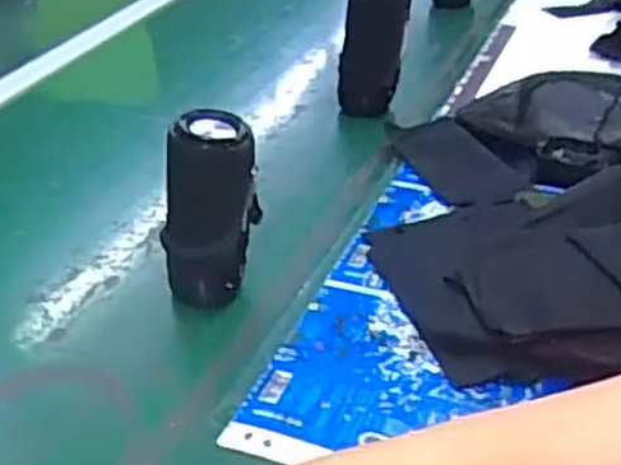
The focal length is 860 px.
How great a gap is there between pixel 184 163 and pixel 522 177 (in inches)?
13.48

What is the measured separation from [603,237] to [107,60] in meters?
0.727

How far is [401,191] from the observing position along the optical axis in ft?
2.602

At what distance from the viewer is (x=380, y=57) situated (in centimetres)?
92.6

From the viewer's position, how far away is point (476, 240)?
2.175 feet

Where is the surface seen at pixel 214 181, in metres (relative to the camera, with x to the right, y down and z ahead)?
(-0.069, -0.036, 0.606)

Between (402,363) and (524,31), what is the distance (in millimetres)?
630

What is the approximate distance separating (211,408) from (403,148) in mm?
396

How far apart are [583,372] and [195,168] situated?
0.284 meters

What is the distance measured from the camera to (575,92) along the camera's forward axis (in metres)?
0.847

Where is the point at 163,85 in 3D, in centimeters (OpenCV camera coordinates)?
(-19.7, -19.4, 113.3)

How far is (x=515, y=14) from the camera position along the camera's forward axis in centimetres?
113.2

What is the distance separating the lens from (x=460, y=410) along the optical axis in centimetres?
56.5

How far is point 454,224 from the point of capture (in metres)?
0.718

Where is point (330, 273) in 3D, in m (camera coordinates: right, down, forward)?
(0.013, 0.033, 0.690)

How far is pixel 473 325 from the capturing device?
0.589 metres

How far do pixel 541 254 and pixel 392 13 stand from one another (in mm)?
375

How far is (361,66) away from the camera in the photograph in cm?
91.9
